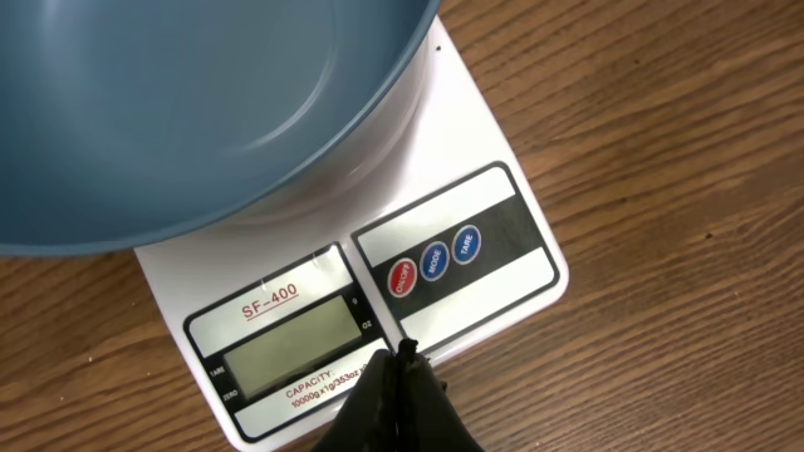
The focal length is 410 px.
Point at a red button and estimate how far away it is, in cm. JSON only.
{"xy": [403, 270], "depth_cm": 16.1}
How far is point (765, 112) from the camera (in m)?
0.19
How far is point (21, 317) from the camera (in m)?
0.18
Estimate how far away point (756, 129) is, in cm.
18.8
